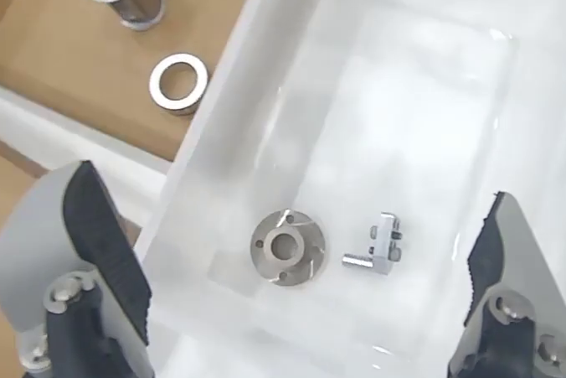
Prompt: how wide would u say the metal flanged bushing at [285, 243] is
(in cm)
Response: That'd be about 5.5 cm.

